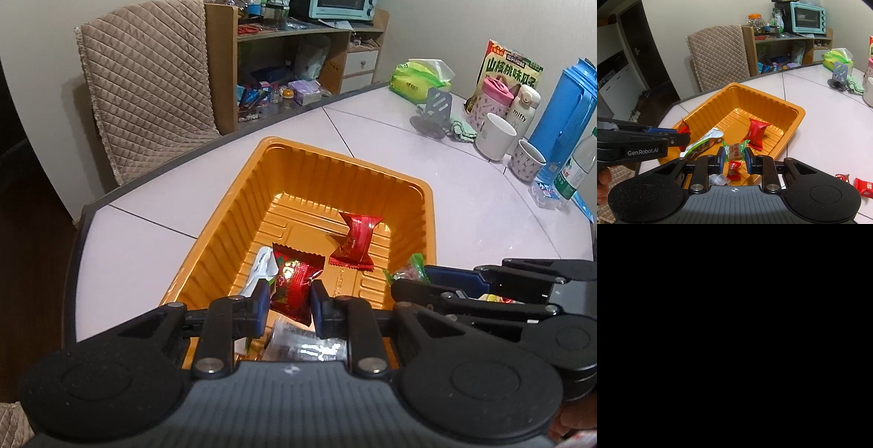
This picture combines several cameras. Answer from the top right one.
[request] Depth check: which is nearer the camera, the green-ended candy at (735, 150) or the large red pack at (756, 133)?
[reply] I'd say the green-ended candy.
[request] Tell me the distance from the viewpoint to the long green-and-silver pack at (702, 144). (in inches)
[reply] I'd say 10.8 inches.
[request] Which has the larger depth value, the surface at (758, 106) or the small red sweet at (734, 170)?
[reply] The surface at (758, 106) is the more distant one.
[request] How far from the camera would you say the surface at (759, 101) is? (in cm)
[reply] Depth: 30.8 centimetres.
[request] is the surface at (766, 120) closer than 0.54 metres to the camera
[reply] yes
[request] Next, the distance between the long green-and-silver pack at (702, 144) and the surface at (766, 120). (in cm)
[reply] I'd say 16.5 centimetres.
